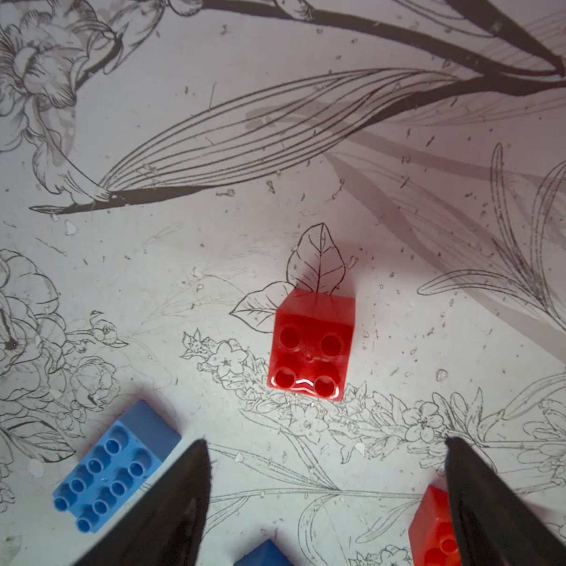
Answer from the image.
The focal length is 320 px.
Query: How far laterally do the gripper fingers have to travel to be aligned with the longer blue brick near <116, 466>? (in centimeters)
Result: left: 11.1 cm
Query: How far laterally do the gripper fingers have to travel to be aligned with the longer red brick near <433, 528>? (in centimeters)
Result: right: 5.2 cm
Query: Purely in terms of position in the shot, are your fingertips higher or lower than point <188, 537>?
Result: higher
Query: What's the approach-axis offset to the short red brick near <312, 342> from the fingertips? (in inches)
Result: 1.6 in
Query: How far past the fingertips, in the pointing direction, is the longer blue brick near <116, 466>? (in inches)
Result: 1.8 in
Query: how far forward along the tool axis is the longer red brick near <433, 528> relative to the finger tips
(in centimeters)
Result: 2.7 cm
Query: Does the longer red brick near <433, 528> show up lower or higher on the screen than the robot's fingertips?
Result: lower
